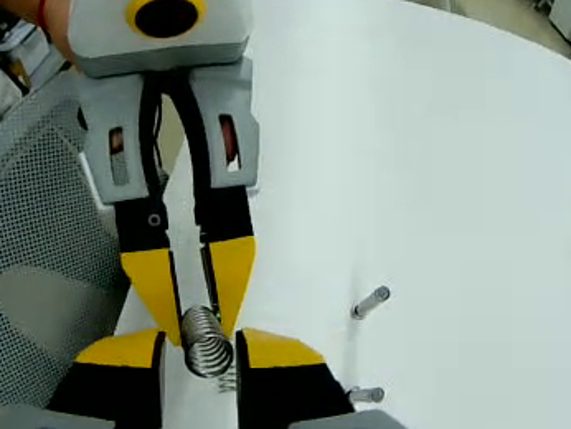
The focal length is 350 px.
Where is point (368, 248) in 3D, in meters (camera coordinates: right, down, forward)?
(0.083, 0.034, 0.339)

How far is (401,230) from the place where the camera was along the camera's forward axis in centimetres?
35.2

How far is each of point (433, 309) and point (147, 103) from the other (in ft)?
1.003

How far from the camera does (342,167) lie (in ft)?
1.256

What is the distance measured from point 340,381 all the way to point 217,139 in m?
0.232

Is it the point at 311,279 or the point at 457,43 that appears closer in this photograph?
the point at 311,279

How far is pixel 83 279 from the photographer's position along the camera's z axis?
0.289 m

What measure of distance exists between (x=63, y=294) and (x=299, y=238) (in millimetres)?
231

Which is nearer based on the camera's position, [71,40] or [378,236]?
[71,40]

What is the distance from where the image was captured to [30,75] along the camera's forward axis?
4.149 ft

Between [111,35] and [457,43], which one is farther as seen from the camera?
[457,43]

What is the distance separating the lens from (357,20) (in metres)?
0.548

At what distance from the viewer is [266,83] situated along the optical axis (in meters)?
0.441

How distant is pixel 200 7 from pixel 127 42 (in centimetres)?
3.4

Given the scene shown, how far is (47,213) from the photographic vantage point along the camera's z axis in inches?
9.82

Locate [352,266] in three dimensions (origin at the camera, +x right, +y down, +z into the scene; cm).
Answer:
(6.5, 5.0, 32.7)

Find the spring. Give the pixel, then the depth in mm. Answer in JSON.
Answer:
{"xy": [207, 339], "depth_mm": 118}

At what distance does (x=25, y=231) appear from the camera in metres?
0.231
